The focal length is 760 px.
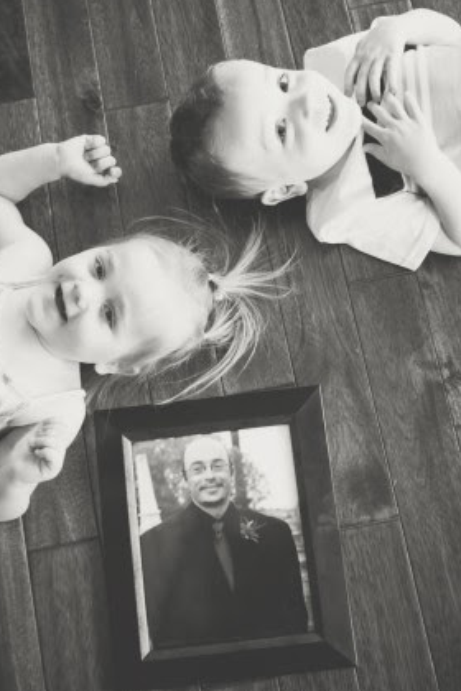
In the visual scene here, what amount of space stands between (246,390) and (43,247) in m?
0.38

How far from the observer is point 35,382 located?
3.48 ft

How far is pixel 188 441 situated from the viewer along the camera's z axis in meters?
1.13

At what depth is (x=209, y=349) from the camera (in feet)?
3.81

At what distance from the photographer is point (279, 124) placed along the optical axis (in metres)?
1.05

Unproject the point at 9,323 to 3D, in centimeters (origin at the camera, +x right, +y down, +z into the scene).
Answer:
(-31, -3, 105)

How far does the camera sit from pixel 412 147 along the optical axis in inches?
43.6

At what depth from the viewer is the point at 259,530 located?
3.63 feet

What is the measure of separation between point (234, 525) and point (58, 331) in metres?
0.38

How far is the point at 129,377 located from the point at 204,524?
241 mm

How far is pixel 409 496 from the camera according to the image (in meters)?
1.13

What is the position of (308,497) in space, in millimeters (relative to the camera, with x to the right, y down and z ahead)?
(112, 219, 1115)

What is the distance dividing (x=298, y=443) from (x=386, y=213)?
0.37 m

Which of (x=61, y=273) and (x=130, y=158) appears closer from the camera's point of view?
(x=61, y=273)

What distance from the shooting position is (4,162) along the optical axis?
3.77 feet

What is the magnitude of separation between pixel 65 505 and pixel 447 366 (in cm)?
61

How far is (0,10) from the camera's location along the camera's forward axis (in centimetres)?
129

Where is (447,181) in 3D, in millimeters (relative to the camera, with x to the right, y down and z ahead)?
(314, -238, 1107)

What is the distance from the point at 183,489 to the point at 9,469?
0.25m
